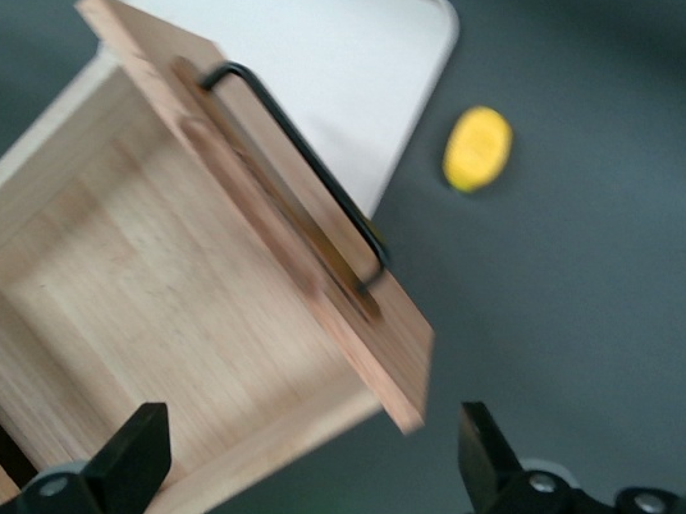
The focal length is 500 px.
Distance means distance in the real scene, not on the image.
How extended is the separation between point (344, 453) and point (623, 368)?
35.3 cm

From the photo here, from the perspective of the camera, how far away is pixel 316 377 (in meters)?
0.372

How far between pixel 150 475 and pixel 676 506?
11.8 centimetres

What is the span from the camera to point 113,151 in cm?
36.0

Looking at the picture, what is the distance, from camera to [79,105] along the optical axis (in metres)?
0.289

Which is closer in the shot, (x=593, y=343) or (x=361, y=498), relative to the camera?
(x=593, y=343)

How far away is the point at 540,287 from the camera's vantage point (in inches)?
21.32

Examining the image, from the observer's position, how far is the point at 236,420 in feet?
1.306

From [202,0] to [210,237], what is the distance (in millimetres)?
330

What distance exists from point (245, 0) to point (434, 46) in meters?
0.214

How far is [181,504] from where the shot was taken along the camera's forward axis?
1.147 feet

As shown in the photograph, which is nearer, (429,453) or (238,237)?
(238,237)

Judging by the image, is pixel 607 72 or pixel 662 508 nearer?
pixel 662 508

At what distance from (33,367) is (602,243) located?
55.0cm

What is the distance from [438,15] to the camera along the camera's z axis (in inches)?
19.35

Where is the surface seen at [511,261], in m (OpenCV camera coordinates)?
(0.184, 0.005, 0.541)

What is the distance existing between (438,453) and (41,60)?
703 millimetres

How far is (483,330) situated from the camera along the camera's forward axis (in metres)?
0.569

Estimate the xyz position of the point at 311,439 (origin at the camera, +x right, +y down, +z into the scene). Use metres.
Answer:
(-0.019, 0.110, 0.299)

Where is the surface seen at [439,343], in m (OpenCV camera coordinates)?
(0.113, 0.101, 0.584)

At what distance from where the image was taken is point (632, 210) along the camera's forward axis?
19.68 inches

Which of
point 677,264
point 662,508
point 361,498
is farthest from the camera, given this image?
point 361,498

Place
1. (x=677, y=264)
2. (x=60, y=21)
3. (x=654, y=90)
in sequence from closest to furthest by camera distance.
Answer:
1. (x=654, y=90)
2. (x=677, y=264)
3. (x=60, y=21)
